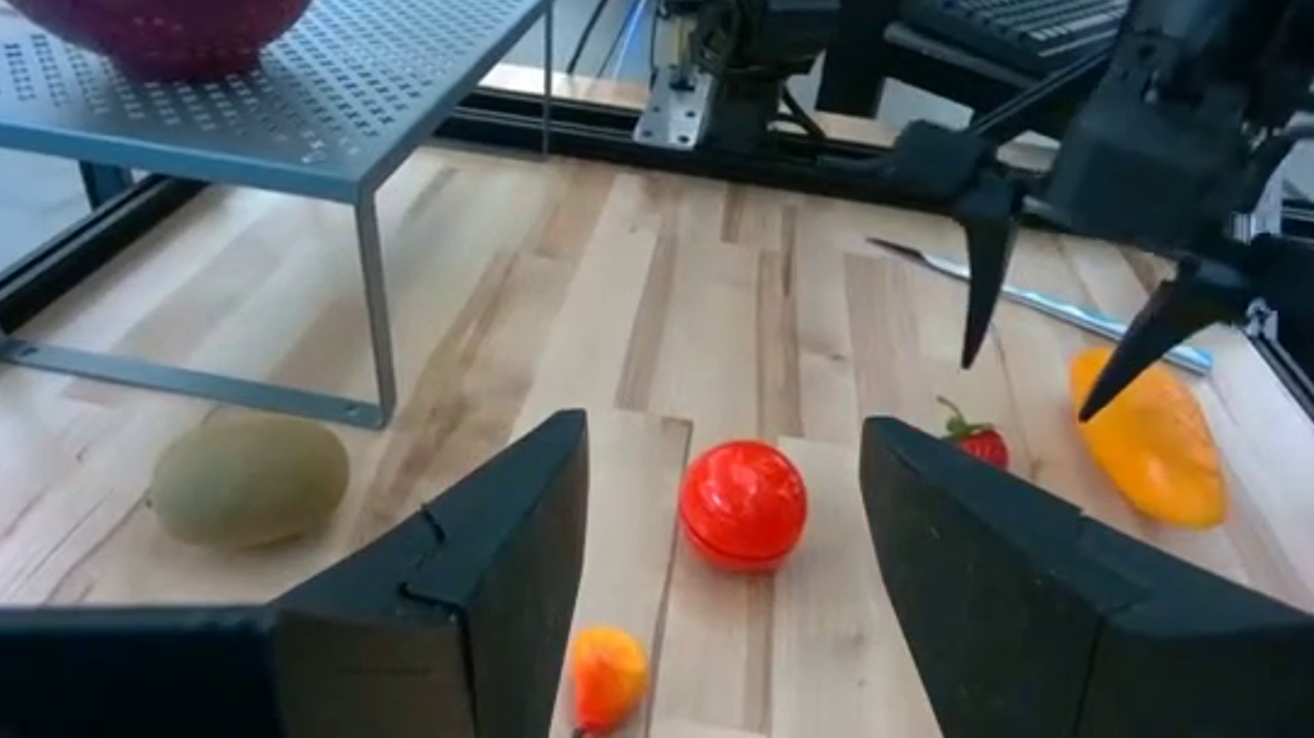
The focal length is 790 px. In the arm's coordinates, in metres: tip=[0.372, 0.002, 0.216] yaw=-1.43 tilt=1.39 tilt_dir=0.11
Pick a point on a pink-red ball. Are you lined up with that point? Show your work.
Pink-red ball: at (744, 501)
Where the gripper would land if lowered vertically: below the picture
Gap right in the picture ≈ 0.045 m
Gap up in the picture ≈ 0.150 m
Picture right, in the arm's axes = (cos(yaw), sin(yaw)) = (cos(-1.43), sin(-1.43)) = (0.140, -0.990)
Picture up, in the arm's axes = (-sin(yaw), cos(yaw)) = (0.990, 0.140)
Move = gap right · picture right + gap up · picture up = 0.045 · (0.140, -0.990) + 0.150 · (0.990, 0.140) = (0.155, -0.024) m
New position = tip + move = (0.372, 0.002) + (0.155, -0.024) = (0.527, -0.022) m
Distance to move = √(0.155² + (-0.024)²) = 0.157 m
Lined up (within 0.02 m)? 0.157 ≥ 0.02, so no
